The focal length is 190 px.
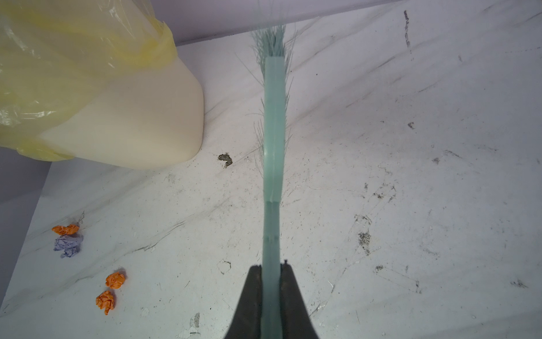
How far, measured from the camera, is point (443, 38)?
0.301m

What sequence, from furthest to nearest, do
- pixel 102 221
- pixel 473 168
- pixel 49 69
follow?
pixel 102 221, pixel 473 168, pixel 49 69

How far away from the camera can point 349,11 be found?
0.361 metres

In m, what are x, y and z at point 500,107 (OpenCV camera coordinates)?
(0.305, -0.077, 0.261)

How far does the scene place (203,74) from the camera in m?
0.427

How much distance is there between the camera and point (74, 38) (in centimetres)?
17.3

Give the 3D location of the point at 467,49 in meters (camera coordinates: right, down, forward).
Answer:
(0.292, -0.167, 0.288)

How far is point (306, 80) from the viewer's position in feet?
1.154

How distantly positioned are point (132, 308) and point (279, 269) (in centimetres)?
40.5

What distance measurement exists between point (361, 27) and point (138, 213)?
0.536m

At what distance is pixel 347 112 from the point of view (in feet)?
1.041

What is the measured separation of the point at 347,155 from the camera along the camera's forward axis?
0.302 metres

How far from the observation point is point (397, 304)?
24.6 centimetres

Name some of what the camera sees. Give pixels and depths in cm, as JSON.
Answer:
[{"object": "green brush", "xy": [274, 131], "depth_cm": 8.9}]

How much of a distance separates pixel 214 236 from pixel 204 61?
0.355 meters

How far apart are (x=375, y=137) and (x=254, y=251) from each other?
24.7 centimetres

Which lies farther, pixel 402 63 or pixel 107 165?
pixel 107 165

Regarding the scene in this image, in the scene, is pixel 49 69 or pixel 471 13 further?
pixel 471 13
